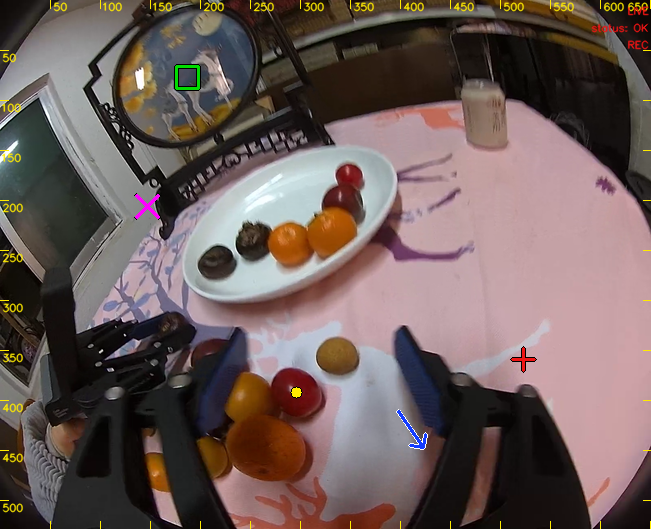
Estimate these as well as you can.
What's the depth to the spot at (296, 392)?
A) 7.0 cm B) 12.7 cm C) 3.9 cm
B
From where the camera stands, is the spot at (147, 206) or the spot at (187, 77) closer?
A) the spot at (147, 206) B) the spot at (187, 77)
B
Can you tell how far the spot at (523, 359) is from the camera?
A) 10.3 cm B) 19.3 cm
A
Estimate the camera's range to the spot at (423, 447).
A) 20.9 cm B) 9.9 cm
B
